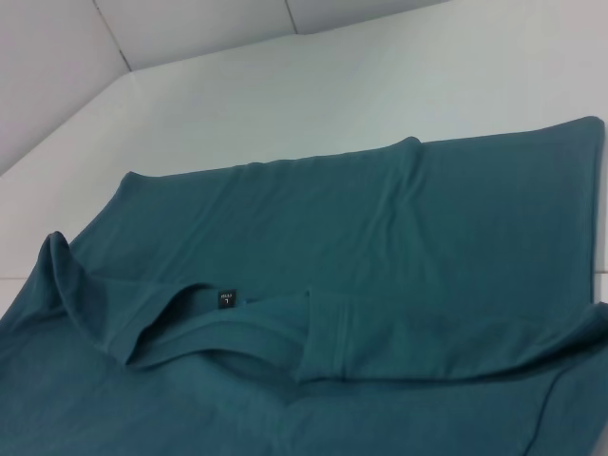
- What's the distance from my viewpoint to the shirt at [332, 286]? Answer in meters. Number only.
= 0.442
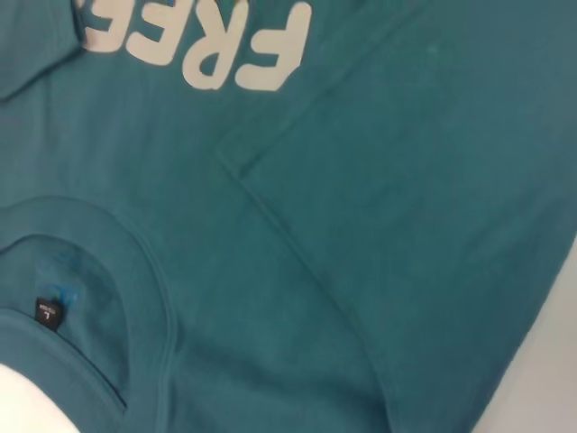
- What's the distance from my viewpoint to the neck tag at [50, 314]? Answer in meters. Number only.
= 0.303
